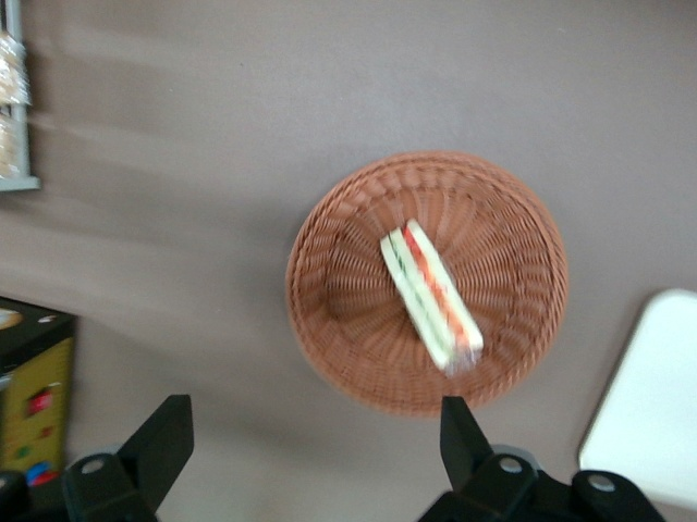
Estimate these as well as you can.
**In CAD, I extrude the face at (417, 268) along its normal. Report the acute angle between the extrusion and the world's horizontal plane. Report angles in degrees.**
approx. 45°

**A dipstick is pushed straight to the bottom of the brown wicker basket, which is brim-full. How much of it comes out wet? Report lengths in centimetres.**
approx. 4.3 cm

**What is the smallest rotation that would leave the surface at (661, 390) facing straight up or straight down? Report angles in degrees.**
approx. 0°

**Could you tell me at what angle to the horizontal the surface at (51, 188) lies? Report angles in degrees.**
approx. 0°

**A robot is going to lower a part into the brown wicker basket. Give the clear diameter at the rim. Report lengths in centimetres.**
approx. 27.7 cm

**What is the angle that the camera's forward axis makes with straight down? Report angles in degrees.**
approx. 13°

